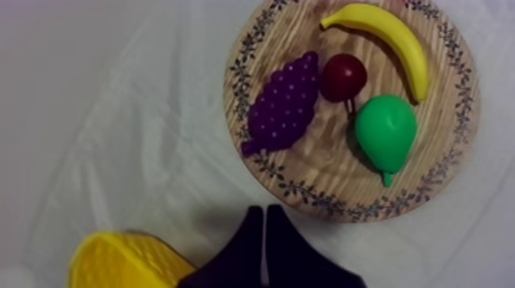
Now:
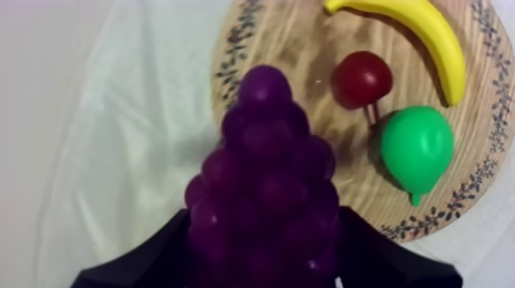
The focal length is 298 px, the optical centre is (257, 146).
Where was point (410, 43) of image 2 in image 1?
[385, 54]
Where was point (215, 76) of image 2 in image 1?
[230, 69]
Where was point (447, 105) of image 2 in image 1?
[415, 103]
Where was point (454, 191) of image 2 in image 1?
[422, 176]
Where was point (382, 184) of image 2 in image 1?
[357, 167]
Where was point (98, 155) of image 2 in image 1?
[117, 131]
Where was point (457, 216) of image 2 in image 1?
[426, 199]
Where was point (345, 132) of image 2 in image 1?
[328, 121]
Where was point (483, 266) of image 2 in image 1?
[456, 254]
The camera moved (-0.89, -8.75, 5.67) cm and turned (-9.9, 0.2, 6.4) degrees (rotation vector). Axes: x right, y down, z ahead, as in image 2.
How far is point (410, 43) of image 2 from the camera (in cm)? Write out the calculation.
Same point in image 1: (385, 54)
Lens distortion: too large to triangulate
Estimated depth ≈ 25.3 cm
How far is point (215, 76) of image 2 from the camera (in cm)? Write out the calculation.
Same point in image 1: (230, 69)
Lens distortion: small
With the camera's turn undone = (230, 69) rotated by (9.9, -0.2, -6.4) degrees = (215, 15)
Shift in y = 15 - 76 = -61 px
Pixels from centre = 15 - 146 = -131 px
Depth = (focal length * move down - pixels from centre * move ahead) / shift = (298 * (-8.75) - (-131) * 5.67) / (-61) = (-2607.5 - (-742.77)) / (-61) = -1864.73 / (-61) = 30.6 cm
